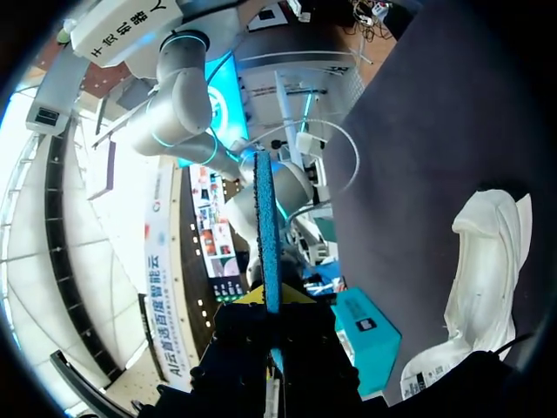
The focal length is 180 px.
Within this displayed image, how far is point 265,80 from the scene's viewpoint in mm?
2689

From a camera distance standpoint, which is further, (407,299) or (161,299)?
(161,299)

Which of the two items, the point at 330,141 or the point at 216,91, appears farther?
the point at 216,91

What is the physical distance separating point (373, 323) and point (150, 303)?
783.8cm

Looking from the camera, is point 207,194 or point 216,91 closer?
point 216,91

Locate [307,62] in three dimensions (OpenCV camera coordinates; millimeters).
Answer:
(298, -1468, 1329)

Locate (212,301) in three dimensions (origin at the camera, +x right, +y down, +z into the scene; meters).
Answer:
(-2.814, 3.872, 7.070)

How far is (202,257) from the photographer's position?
23.780 feet

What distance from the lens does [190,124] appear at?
27.3 cm

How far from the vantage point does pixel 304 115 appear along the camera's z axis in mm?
3568

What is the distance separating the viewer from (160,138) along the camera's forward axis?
27.8 centimetres

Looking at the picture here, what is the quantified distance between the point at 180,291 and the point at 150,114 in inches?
277.34

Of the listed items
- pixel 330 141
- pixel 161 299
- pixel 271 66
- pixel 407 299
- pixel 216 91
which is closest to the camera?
pixel 407 299

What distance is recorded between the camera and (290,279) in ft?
0.719

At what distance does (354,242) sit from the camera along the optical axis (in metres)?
0.683

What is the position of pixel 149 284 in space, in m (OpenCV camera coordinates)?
(-5.052, 2.807, 5.608)

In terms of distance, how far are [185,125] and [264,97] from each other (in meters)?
3.704

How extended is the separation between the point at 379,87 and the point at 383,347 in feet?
2.079

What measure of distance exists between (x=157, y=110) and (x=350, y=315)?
0.734m

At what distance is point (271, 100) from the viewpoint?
3.355m

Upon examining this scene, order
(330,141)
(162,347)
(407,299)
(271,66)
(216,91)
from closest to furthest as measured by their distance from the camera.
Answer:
(407,299), (330,141), (216,91), (271,66), (162,347)

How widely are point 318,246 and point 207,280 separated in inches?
251.70

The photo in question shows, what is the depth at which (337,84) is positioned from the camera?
6.347 feet
